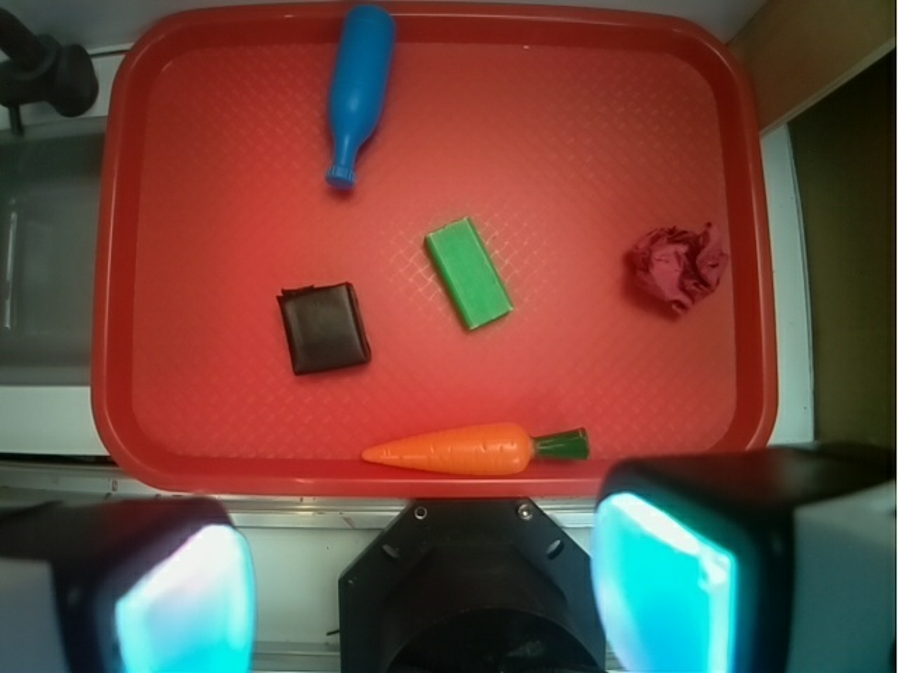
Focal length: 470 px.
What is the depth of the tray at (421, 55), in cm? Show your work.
True span ≈ 41.2 cm
Opposite edges: (97, 250), (768, 250)
Span in pixels = 768 - 97 = 671 px
Distance from the camera = focal length * true span / span in pixels = 470 * 41.2 / 671 = 28.9 cm
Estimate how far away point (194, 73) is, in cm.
29.0
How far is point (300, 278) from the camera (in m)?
0.281
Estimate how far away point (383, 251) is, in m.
0.285
